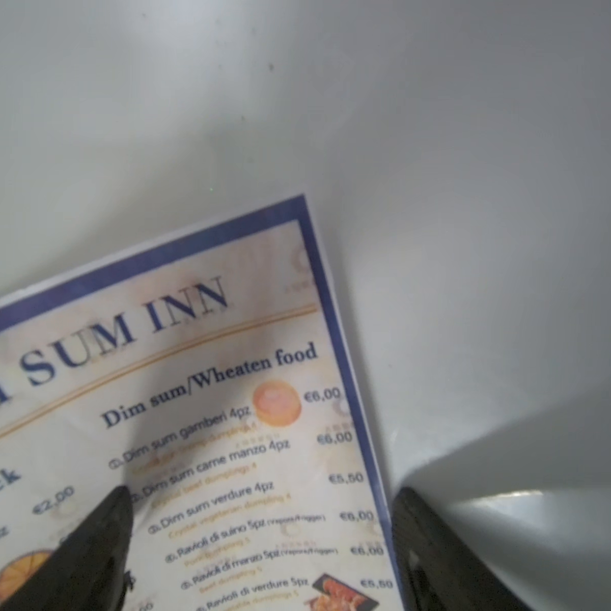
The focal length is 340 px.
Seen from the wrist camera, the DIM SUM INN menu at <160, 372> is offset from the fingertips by 3.0 cm to the left.
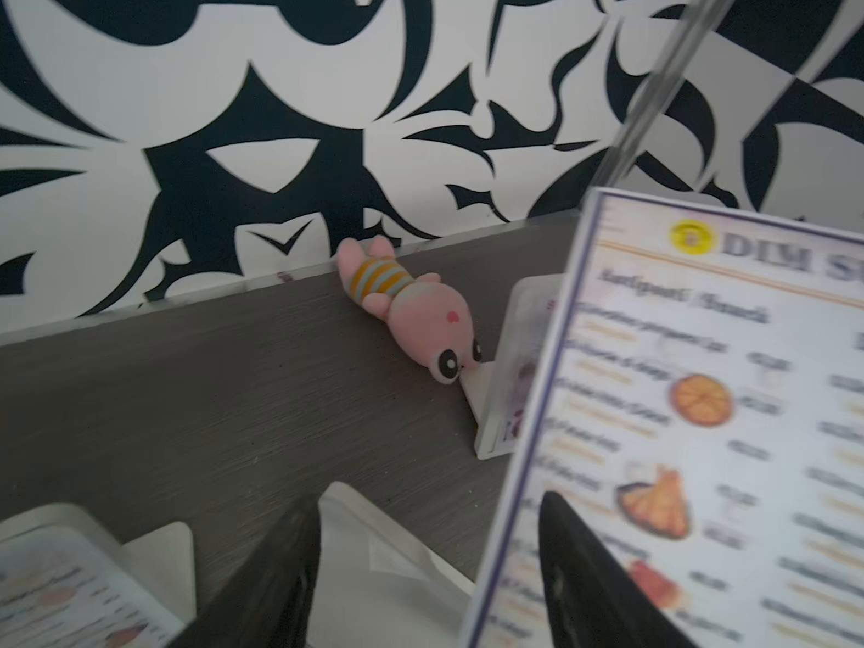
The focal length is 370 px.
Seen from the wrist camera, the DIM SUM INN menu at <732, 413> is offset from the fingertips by 10.7 cm to the right.
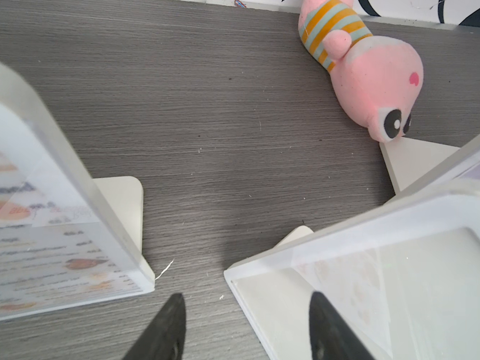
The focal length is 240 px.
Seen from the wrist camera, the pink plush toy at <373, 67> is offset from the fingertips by 14.3 cm to the right.
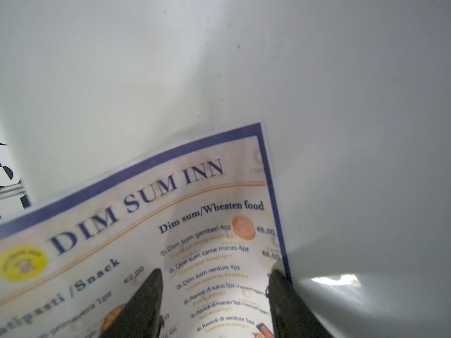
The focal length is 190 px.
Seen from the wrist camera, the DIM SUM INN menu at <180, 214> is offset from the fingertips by 2.2 cm to the left.
